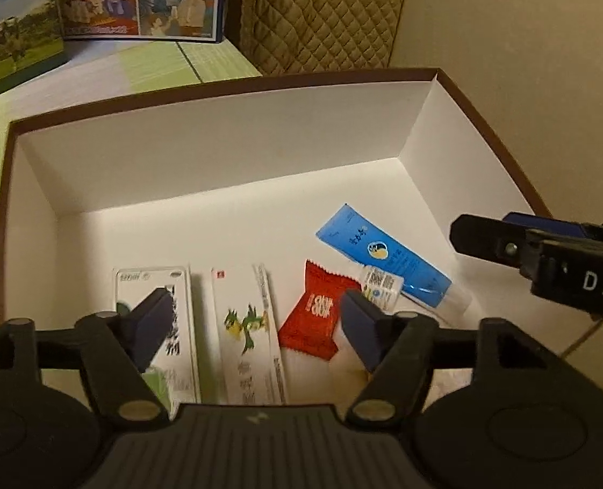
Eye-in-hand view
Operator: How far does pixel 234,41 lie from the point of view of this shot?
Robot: ~57.5 cm
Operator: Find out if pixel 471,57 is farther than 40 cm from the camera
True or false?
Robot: True
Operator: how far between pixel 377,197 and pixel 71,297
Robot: ~28.4 cm
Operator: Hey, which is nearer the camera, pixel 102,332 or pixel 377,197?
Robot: Pixel 102,332
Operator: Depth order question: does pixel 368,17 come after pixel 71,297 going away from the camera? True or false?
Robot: True
